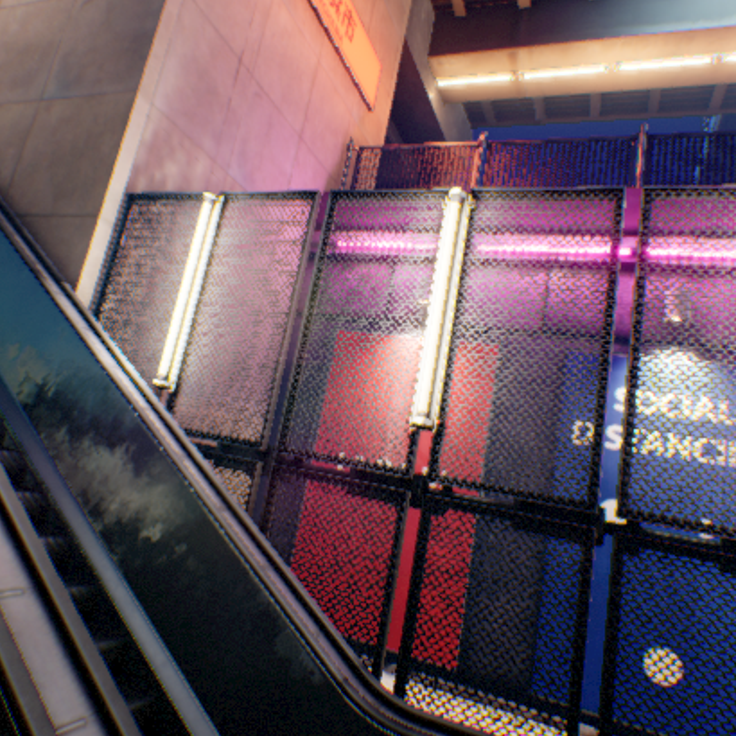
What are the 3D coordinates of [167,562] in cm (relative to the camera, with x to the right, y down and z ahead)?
(-138, 133, 406)

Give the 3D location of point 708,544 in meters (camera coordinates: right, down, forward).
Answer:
(2.16, 1.11, 3.73)

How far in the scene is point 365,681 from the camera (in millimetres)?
3738

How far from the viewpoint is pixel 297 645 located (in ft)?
11.9

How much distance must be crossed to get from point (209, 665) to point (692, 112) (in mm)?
20941

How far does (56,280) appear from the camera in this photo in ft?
18.3

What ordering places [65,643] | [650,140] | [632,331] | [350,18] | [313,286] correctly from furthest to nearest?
[350,18] > [650,140] > [313,286] > [632,331] > [65,643]

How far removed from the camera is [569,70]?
15.1 m

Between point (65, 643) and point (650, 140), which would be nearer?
point (65, 643)

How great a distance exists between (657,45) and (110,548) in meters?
16.1

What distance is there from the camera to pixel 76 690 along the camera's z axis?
215 cm

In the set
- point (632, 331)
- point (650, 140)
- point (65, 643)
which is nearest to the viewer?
point (65, 643)

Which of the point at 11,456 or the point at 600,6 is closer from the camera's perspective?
the point at 11,456

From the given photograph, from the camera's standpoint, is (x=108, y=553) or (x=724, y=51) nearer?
(x=108, y=553)

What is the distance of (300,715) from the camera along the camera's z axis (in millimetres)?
3525

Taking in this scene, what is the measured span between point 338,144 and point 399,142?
8.54 metres

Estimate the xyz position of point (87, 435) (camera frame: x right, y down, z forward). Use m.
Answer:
(-2.22, 0.51, 4.56)

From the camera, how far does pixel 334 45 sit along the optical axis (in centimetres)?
978

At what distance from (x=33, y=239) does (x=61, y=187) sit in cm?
70

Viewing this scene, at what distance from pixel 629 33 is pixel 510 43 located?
2889 mm

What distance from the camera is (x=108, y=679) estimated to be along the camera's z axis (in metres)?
2.21

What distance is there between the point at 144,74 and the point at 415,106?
12.1m

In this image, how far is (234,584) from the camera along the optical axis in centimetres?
385
